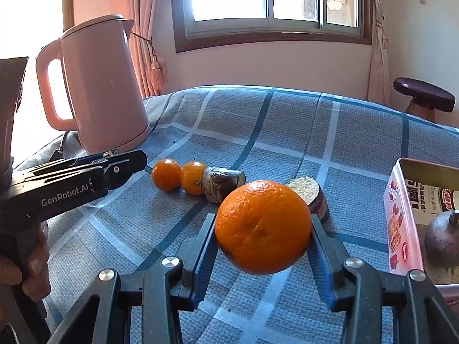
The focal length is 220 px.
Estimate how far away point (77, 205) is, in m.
0.10
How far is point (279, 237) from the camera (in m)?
0.09
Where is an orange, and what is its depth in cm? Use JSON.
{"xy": [262, 222], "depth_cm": 9.0}
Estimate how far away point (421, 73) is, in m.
1.72
